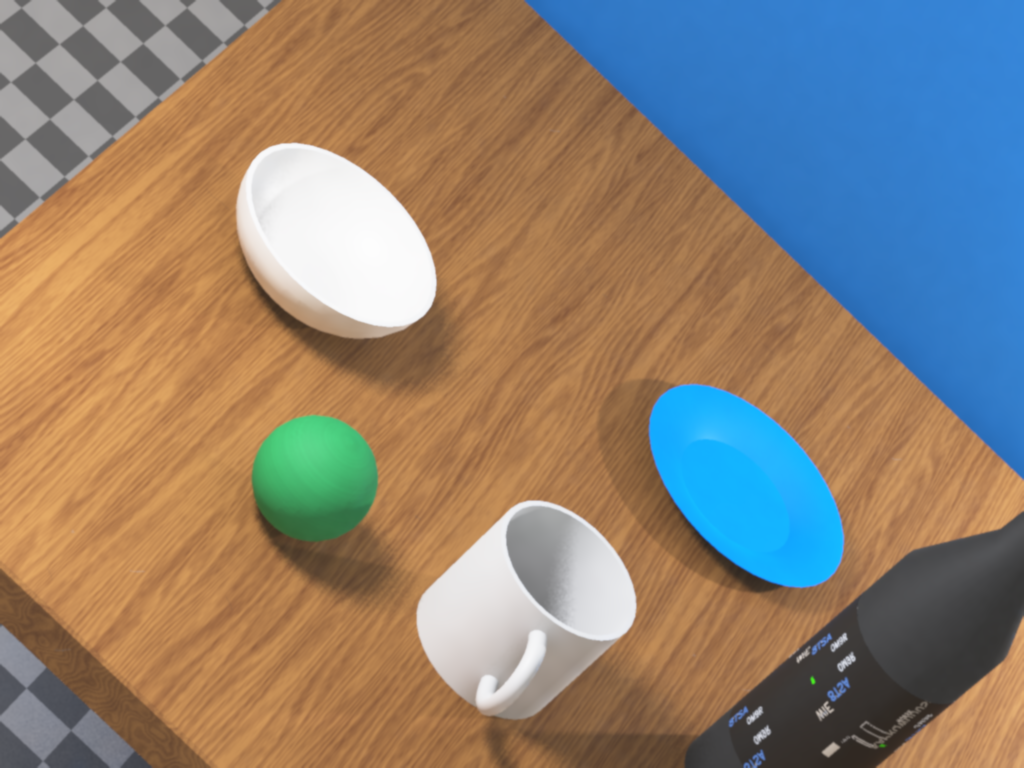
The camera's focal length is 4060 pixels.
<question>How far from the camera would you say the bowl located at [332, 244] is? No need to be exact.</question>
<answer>2.3 m</answer>
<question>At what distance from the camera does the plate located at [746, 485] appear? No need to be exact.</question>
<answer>2.4 m</answer>
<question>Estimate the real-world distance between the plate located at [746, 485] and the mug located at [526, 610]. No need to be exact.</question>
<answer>0.4 m</answer>
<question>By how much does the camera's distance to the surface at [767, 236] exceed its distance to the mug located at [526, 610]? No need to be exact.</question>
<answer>0.5 m</answer>
